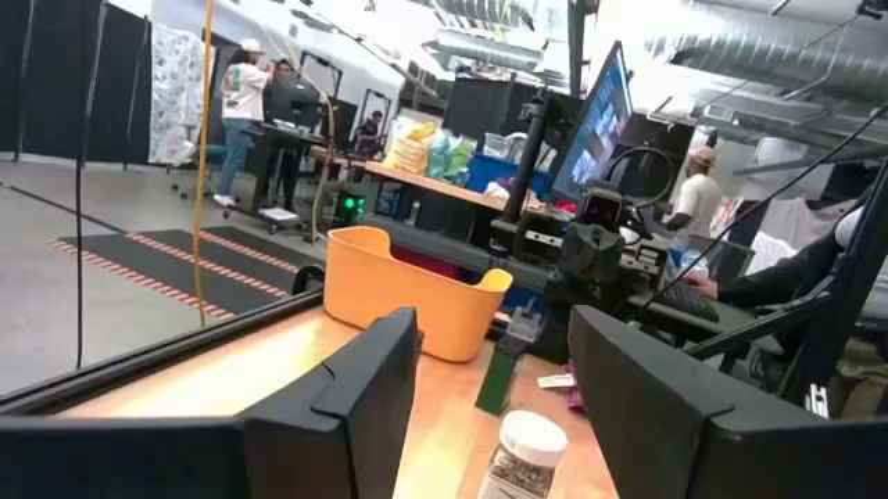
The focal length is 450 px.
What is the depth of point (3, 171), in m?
3.738
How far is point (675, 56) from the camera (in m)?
4.104
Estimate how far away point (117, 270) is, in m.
2.675
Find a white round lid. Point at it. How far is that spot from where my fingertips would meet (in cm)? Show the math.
Where the fingertips would meet: at (489, 332), depth ≈ 11.0 cm
White round lid: at (532, 435), depth ≈ 30.2 cm
Ahead = object depth − fingertip depth = 30.2 − 11.0 = 19.2 cm
Right of the fingertips ≈ 4.7 cm
Down from the fingertips ≈ 10.4 cm
Total distance = √(ahead² + right² + down²) = √(19.2² + 4.7² + 10.4²) = 22.3 cm
